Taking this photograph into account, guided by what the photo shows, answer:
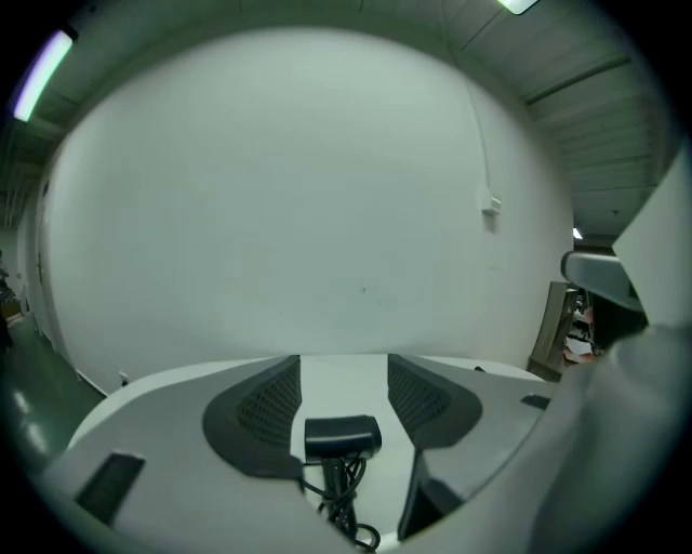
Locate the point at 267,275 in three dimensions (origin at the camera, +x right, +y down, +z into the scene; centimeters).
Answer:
(-21.8, -0.5, 42.9)

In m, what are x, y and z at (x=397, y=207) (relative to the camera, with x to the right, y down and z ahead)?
(0.154, -0.212, 0.459)

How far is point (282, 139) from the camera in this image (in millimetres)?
372

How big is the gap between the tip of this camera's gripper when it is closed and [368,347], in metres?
0.441

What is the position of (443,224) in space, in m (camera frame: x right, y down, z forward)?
(0.331, -0.179, 0.493)

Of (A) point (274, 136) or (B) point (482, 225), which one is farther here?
(B) point (482, 225)

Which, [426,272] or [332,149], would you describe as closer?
[332,149]

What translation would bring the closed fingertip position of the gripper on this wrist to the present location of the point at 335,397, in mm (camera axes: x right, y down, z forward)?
(-33, 241, 235)

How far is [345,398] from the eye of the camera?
13.55 inches

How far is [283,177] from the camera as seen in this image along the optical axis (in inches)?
15.52

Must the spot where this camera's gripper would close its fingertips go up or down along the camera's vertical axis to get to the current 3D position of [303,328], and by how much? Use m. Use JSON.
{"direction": "down", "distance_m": 0.099}

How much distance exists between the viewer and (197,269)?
0.389 metres

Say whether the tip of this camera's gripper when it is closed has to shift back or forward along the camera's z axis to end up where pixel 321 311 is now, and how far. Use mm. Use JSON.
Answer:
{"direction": "forward", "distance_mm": 357}

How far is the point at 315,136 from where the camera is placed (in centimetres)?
38.6

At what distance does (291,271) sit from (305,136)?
39.7 centimetres

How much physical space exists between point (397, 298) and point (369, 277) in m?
0.116

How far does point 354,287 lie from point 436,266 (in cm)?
29.0

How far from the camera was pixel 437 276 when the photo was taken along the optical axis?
20.27 inches

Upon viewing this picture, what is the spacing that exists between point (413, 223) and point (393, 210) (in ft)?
0.258

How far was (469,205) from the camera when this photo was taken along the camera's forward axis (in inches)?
19.69

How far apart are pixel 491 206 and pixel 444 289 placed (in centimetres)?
38.8

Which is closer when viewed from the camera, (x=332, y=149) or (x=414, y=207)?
(x=332, y=149)

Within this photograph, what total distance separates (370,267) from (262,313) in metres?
0.343

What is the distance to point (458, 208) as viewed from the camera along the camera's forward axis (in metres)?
0.494

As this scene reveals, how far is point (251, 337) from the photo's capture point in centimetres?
44.2
